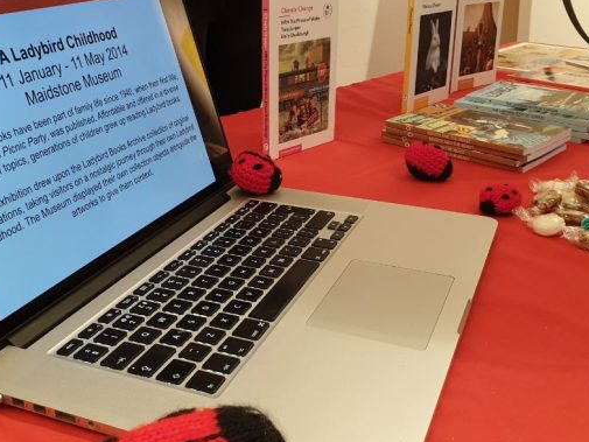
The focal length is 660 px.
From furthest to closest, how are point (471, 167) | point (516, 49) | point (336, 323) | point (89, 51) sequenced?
point (516, 49), point (471, 167), point (89, 51), point (336, 323)

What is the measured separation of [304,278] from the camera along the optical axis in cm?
57

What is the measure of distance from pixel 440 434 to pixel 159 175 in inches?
14.8

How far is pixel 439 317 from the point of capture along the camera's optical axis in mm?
516

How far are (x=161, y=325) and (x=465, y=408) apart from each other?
0.22 meters

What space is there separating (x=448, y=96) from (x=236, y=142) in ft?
1.54

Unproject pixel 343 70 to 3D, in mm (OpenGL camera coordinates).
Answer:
(184, 564, -2471)

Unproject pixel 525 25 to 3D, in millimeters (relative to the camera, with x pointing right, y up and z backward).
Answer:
(902, 765, -2576)

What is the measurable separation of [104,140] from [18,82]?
10 centimetres

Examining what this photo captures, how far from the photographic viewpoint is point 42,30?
55 centimetres

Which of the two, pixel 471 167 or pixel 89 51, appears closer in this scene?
pixel 89 51

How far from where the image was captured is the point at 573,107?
105 centimetres

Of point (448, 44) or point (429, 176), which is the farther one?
point (448, 44)

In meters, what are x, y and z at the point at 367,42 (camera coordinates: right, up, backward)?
(0.28, 0.69, -2.54)

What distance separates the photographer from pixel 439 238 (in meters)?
0.66

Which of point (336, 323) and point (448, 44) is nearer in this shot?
point (336, 323)

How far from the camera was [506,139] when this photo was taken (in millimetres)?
912

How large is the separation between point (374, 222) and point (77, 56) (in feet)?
1.09

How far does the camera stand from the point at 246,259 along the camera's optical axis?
60 centimetres

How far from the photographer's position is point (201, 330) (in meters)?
0.49

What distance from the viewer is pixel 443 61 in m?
1.19

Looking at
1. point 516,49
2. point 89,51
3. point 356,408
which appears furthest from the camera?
point 516,49

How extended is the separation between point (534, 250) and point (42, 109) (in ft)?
1.60
